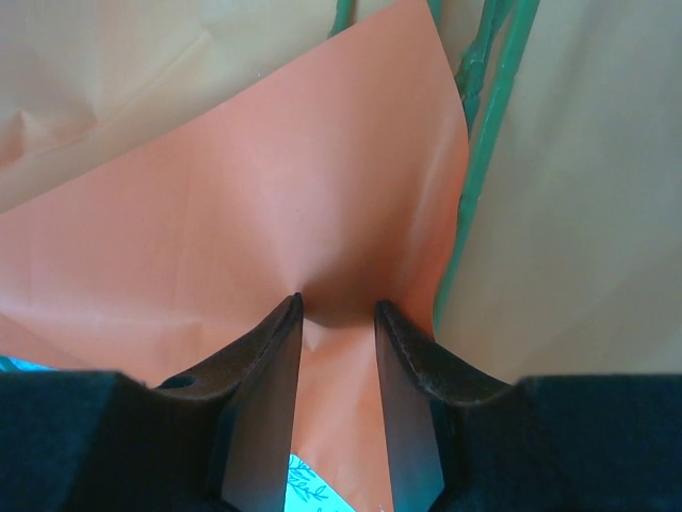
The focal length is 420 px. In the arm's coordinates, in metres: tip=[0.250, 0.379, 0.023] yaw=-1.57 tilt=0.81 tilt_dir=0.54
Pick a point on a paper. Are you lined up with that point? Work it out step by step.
Paper: at (315, 186)
Where the gripper would land if lowered straight down: (345, 304)
Offset right in the image ~ -0.008 m
Offset up in the image ~ 0.042 m
Image right, in the arm's axes = (cos(yaw), sin(yaw)) = (cos(-1.57), sin(-1.57)) = (0.001, -1.000)
Image up, in the arm's axes = (-sin(yaw), cos(yaw)) = (1.000, 0.001)
Move = offset right * image right + offset up * image up = -0.008 * (0.001, -1.000) + 0.042 * (1.000, 0.001) = (0.042, 0.008) m
Target = tip + move = (0.250, 0.379) + (0.042, 0.008) = (0.292, 0.387) m
Distance to move = sqrt(0.042**2 + 0.008**2) = 0.043 m
Lined up (within 0.02 m)? 0.043 >= 0.02, so no
